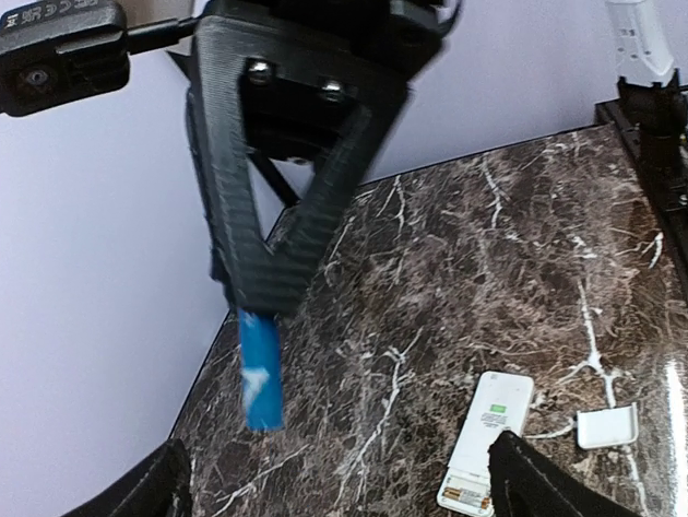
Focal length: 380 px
Work out how far the point at 644,154 is from the camera's viewpoint. [metres] Number only.
Answer: 0.390
Work out how far the point at 537,194 is from the camera's viewpoint. [metres] Number only.
Answer: 0.487
Work out how far the point at 122,46 is from the camera's viewpoint. [metres] Number only.
Answer: 0.091
Work out how far the point at 577,438 is from the camera's viewpoint. [metres] Number only.
Answer: 0.260
Work out how far the point at 220,137 is from the camera's viewpoint. [metres] Number only.
Answer: 0.087
Work out how far the point at 308,148 is from the camera's viewpoint. [metres] Number only.
Answer: 0.128
Find the depth of the point at 21,385. [metres] Number only.
Answer: 0.372
